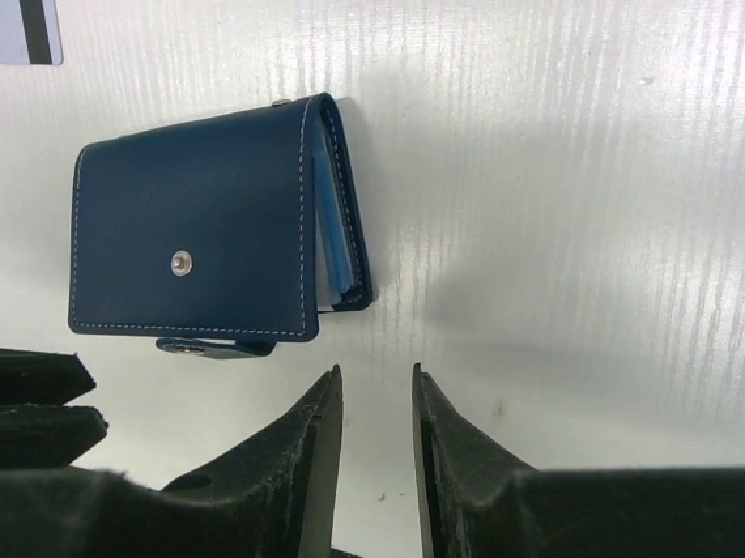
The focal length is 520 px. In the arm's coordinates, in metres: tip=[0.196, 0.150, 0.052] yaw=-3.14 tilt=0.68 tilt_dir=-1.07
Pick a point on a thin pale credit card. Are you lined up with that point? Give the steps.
Thin pale credit card: at (17, 32)
Spot straight below the gripper: (421, 340)
Error right in the picture ≈ -0.172 m
Error up in the picture ≈ 0.115 m
Picture right, in the arm's axes = (cos(yaw), sin(yaw)) = (cos(-3.14), sin(-3.14)) = (-1.000, -0.002)
Picture up, in the arm's axes = (-sin(yaw), cos(yaw)) = (0.002, -1.000)
Move = error right × picture right + error up × picture up = -0.172 × (-1.000, -0.002) + 0.115 × (0.002, -1.000) = (0.172, -0.115) m
New position = tip + move = (0.196, 0.150) + (0.172, -0.115) = (0.368, 0.035) m
Length of the move = √(0.172² + (-0.115)²) = 0.207 m
Lined up (within 0.02 m)? 0.207 ≥ 0.02, so no
